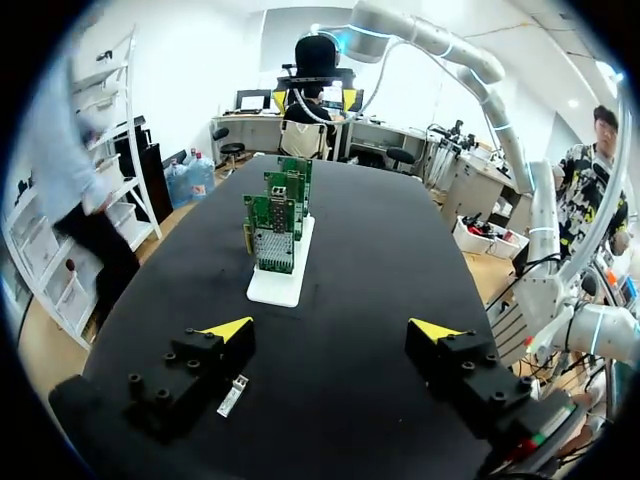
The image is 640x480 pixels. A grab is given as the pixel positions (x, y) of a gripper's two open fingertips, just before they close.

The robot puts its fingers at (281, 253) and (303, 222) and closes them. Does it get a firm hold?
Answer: No

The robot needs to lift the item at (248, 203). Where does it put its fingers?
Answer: [[233, 208], [305, 213]]

